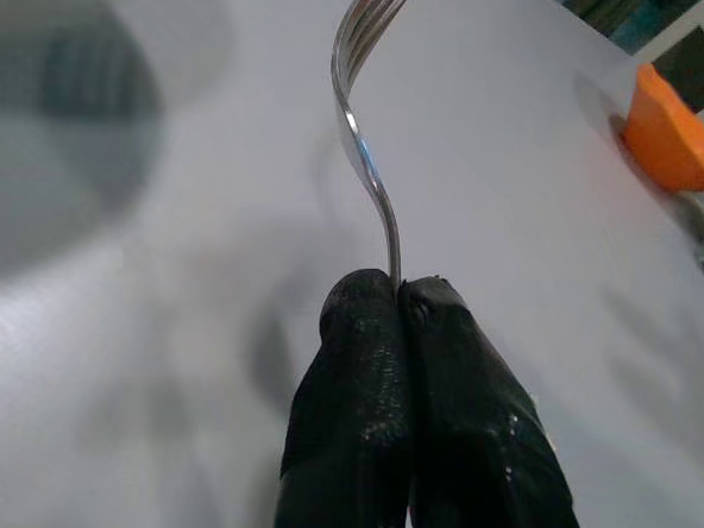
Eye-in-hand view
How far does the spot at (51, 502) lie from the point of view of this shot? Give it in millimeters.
96
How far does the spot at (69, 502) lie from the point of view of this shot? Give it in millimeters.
97
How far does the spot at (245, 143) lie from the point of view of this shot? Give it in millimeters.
175
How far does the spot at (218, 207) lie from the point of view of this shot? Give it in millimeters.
154
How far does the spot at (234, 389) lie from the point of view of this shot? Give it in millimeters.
128
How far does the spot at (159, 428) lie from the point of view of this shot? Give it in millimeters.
113
